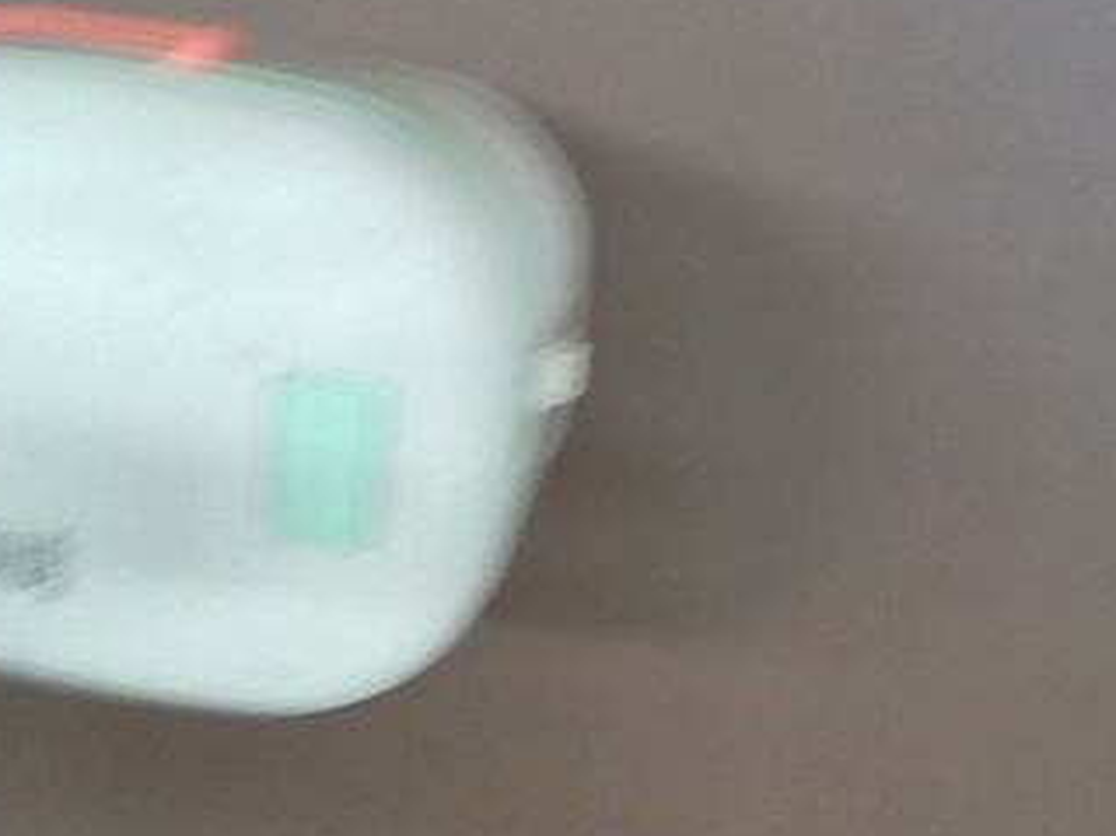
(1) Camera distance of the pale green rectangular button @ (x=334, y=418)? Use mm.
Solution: 326 mm, roughly.
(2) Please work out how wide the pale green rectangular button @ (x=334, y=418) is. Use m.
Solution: About 0.027 m, judging by the image.
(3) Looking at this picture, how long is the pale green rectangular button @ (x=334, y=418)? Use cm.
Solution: 4.5 cm or so.
